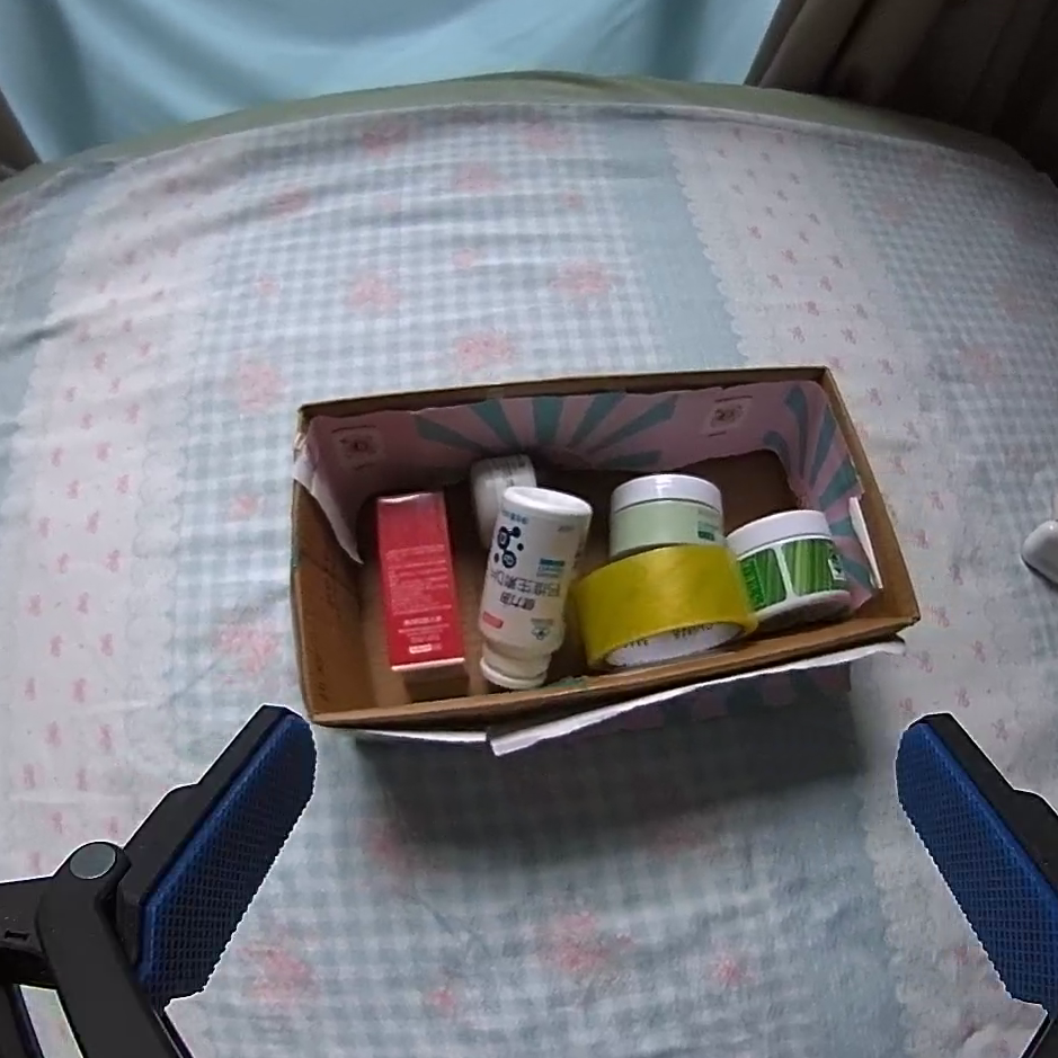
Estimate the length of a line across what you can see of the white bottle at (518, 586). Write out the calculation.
Actual size ~ 4.4 cm
Edge pixels: (485, 580), (567, 597)
Apparent size = sqrt((567 - 485)**2 + (597 - 580)**2) = 84 px
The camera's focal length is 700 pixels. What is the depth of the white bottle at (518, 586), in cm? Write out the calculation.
Distance = focal length * actual size / apparent size = 700 * 4.4 / 84 = 36.7 cm
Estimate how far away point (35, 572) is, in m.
0.377
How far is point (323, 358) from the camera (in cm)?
48.0
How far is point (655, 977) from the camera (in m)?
0.336
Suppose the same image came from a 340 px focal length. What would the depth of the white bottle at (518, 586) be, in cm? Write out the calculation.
Distance = focal length * actual size / apparent size = 340 * 4.4 / 84 = 17.8 cm
